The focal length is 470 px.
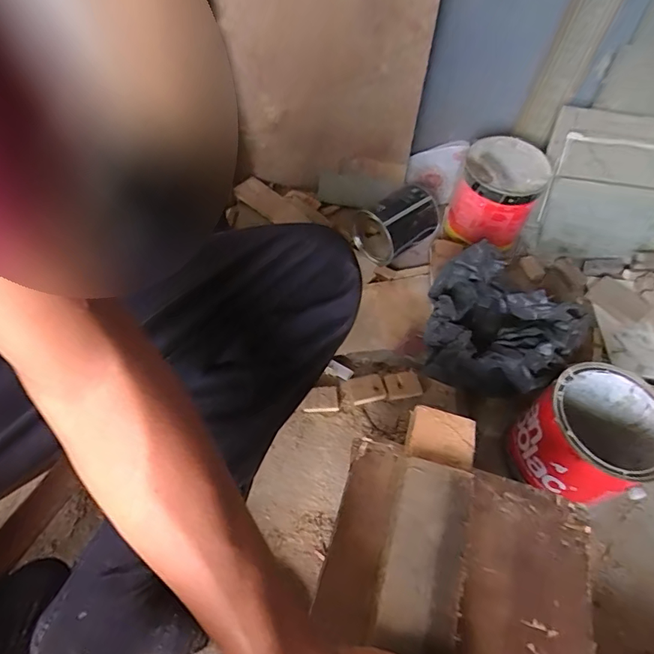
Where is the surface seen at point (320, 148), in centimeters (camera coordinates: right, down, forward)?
(-1.2, -34.0, 88.8)

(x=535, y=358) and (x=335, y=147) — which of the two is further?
(x=335, y=147)

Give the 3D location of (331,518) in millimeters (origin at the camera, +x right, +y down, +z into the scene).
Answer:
(7, 256, 621)

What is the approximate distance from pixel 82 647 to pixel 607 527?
25.56 inches

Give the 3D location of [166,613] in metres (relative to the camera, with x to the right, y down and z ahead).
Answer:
(-0.157, 0.279, 0.455)

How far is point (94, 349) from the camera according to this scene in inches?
9.72

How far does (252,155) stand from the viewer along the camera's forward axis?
3.032 ft

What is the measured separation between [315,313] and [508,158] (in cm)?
60.1

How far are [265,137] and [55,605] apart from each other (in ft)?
2.577

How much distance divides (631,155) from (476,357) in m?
0.582

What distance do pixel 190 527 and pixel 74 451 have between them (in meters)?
0.081

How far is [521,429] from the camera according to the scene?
2.105 feet

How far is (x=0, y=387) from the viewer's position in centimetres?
34.1

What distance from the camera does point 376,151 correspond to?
0.895 meters

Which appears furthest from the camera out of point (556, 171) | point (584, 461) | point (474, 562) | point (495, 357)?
point (556, 171)

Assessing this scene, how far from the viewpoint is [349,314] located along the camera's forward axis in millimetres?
461

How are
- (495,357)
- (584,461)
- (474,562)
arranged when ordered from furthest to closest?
(495,357) → (584,461) → (474,562)

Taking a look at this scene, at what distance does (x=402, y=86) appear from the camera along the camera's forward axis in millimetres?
839

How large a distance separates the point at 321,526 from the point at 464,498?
0.283m

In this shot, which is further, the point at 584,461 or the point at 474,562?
the point at 584,461

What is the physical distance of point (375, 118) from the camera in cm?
87.4

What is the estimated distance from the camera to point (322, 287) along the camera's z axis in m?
0.433

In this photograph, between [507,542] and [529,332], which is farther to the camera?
[529,332]
